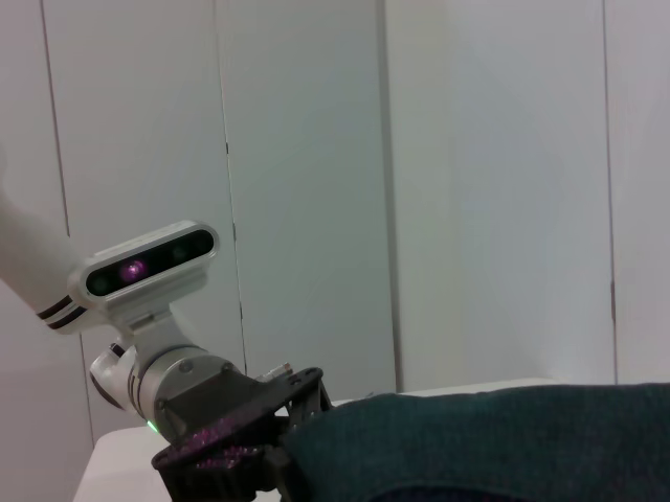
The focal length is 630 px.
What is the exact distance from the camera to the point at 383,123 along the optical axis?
139.0cm

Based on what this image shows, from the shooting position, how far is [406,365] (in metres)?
1.40

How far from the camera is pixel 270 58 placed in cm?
135.8

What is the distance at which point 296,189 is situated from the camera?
4.532ft

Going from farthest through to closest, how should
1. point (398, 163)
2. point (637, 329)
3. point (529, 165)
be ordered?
point (398, 163) → point (529, 165) → point (637, 329)

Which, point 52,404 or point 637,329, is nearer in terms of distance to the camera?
point 637,329

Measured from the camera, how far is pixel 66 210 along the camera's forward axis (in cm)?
132.8

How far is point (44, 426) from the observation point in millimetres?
1357

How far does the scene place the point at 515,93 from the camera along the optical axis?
2.747ft

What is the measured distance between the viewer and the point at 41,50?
4.273 ft

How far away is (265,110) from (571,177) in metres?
0.79

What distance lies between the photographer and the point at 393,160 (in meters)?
1.34

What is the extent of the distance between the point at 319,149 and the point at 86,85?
1.627 feet

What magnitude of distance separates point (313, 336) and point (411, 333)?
22.3 centimetres

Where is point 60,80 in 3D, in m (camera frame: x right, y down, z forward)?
(-0.576, -0.355, 1.309)

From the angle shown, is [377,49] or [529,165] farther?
[377,49]

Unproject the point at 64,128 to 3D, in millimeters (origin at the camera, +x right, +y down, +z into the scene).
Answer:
(-570, -258, 1315)

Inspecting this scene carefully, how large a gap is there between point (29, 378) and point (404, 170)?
2.934 ft

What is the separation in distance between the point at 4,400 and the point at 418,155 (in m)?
0.99

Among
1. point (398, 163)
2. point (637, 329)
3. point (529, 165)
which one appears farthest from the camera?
point (398, 163)

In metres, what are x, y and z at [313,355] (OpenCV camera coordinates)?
(-0.064, 0.228, 1.417)

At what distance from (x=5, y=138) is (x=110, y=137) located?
203mm

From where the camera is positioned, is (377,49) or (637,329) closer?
(637,329)
